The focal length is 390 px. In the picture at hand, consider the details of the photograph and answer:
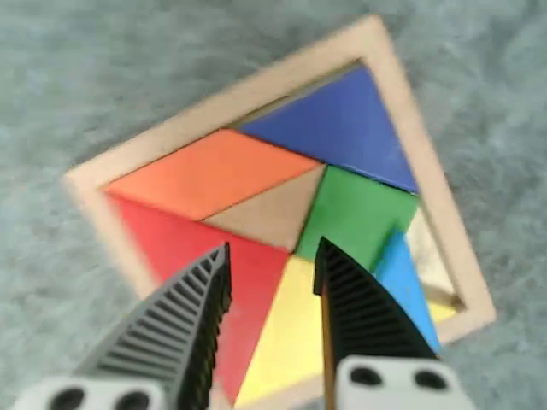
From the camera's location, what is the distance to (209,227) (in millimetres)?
140

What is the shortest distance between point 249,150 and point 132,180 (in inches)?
1.69

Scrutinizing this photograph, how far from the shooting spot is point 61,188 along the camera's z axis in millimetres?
146

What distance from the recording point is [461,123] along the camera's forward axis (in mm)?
141

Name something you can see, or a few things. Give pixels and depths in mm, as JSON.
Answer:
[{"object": "green square", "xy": [355, 214], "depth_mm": 140}, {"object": "dark blue triangle", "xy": [342, 128], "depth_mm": 135}, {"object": "yellow triangle", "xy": [286, 334], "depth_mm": 150}, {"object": "small light blue triangle", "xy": [402, 273], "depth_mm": 141}, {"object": "orange parallelogram", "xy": [214, 171], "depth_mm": 136}, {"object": "red triangle", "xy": [175, 243], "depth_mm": 141}]

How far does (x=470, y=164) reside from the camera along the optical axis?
145 millimetres

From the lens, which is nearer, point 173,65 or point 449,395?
point 449,395

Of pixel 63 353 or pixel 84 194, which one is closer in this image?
pixel 84 194

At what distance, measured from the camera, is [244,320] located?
0.486 ft

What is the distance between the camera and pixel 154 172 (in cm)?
13.6

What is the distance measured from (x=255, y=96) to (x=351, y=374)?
9.3 centimetres

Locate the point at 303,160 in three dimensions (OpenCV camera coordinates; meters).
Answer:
(0.012, -0.016, 0.136)

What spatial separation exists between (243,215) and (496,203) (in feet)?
0.317

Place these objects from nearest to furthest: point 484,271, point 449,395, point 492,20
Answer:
point 449,395
point 492,20
point 484,271

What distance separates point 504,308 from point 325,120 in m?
0.107

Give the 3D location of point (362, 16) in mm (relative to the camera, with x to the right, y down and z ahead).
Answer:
(32, -65, 133)

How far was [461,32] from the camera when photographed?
0.134m

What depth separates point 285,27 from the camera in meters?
0.134
